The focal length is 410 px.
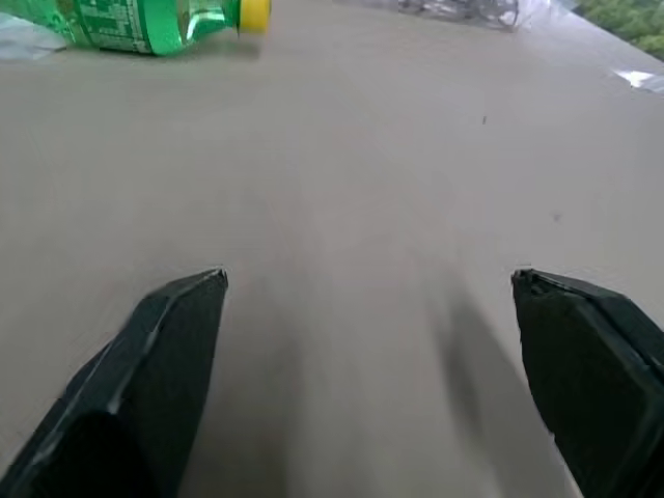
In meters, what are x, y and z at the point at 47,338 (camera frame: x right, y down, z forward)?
(-0.064, 0.020, 0.093)

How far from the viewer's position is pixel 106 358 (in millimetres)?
62

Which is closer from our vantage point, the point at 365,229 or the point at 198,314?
the point at 198,314

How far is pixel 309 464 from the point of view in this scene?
8.3 cm

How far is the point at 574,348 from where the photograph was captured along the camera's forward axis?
0.237 feet

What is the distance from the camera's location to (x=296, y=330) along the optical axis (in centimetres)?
10.5

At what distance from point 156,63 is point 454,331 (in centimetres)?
19.8

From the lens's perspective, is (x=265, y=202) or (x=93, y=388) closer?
(x=93, y=388)

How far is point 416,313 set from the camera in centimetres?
11.5

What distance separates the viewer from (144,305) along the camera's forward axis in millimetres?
72

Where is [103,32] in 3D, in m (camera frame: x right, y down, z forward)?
(-0.107, -0.104, 0.193)

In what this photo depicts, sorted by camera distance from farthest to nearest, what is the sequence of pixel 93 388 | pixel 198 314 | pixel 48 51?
pixel 48 51 > pixel 198 314 > pixel 93 388

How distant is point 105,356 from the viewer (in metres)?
0.06

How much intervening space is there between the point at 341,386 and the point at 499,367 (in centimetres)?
4.2

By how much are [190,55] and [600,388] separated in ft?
0.79

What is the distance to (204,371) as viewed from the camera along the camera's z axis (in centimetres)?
8.6

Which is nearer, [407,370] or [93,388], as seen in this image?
[93,388]

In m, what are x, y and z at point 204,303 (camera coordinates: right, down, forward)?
(-0.026, 0.011, 0.086)

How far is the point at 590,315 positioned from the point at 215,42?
250mm

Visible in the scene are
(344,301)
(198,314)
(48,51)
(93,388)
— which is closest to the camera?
(93,388)

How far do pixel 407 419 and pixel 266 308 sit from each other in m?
0.04

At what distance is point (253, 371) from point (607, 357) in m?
0.07

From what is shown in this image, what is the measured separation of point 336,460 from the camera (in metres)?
0.08
